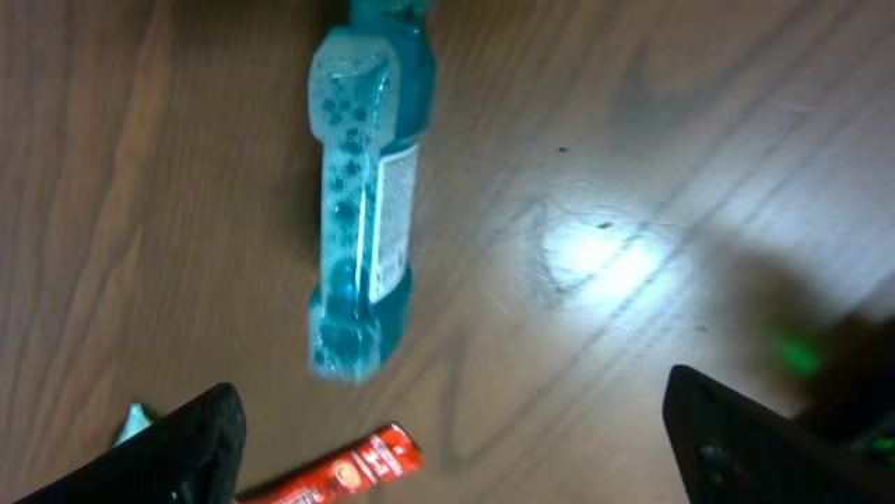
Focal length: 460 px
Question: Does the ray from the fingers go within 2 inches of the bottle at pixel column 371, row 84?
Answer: No

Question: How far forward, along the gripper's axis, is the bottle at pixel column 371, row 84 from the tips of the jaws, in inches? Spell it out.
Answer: Three inches

